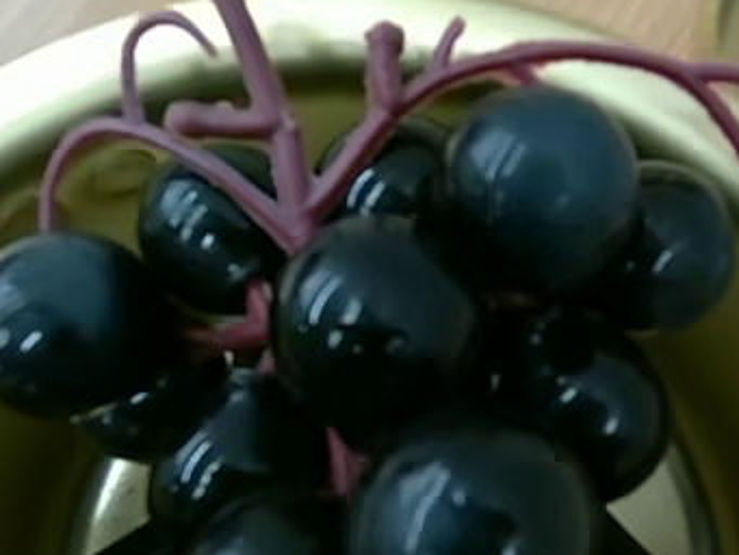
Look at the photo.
1. Could you estimate how far the spot at (733, 482) is from the camera? Round it.
0.13 m
2. In this image, which is closer: the spot at (87, 519) or the spot at (139, 79)?
The spot at (139, 79)
3. What's the distance to the spot at (187, 482) from the camera position? Round it.
0.10 m
4. the camera and the spot at (696, 142) more than 0.051 m apart?
Yes
5. what is distance between the spot at (187, 482) and the spot at (696, 142)
Round it.
0.07 m
6. 0.069 m: is the spot at (701, 157) farther than that from the camera?
Yes
7. Let me know the depth of the spot at (319, 63). Round it.
0.11 m
